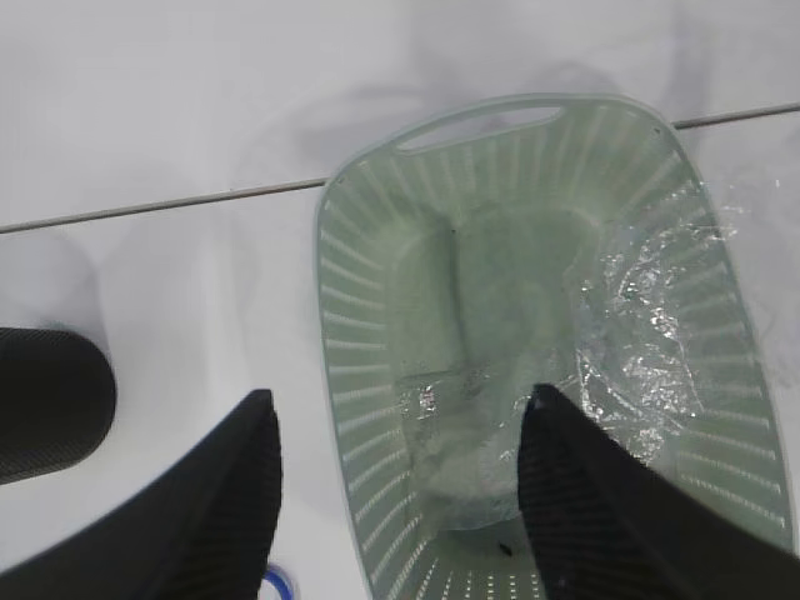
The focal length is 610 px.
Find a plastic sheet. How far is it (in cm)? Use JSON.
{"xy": [651, 336], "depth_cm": 29.2}
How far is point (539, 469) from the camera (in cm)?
10.5
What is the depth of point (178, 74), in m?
0.367
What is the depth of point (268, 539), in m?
0.108
